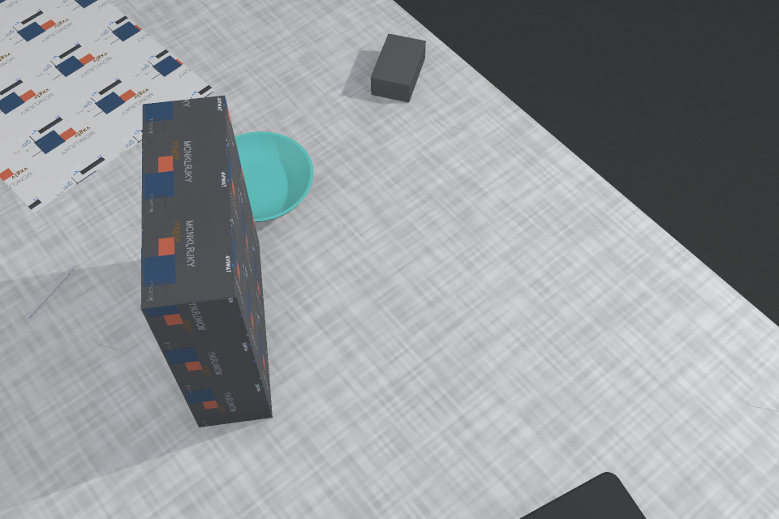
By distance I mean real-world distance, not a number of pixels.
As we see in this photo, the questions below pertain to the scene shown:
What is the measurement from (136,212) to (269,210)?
121 millimetres

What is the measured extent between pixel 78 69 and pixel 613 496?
652 millimetres

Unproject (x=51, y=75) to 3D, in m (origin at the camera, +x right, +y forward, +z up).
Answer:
(-0.340, 0.908, 0.186)

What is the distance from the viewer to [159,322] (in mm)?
561

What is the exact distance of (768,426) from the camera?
0.704 m

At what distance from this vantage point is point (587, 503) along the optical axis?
2.168 feet

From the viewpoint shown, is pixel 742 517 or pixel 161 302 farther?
pixel 742 517

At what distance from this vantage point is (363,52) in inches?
36.32

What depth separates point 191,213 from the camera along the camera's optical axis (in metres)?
0.581

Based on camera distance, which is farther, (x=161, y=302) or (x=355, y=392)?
(x=355, y=392)

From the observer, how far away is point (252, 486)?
2.233 ft

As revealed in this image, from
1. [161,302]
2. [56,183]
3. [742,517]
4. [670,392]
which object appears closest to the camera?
[161,302]

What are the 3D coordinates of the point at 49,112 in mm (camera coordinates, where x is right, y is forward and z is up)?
(-332, 881, 144)

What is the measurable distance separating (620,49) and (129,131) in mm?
1598

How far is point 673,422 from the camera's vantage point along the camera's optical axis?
70.6 centimetres

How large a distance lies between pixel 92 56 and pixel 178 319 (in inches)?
18.44

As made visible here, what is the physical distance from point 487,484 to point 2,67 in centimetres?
63.5

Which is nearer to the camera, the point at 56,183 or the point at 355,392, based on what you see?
the point at 355,392

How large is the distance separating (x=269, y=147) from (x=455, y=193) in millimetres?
179

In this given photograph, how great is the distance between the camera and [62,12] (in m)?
0.956

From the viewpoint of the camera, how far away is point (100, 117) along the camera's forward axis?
2.879 feet

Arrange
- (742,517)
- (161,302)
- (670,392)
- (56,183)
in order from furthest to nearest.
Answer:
(56,183), (670,392), (742,517), (161,302)

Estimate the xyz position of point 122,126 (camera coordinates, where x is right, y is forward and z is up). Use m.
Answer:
(-0.257, 0.871, 0.128)
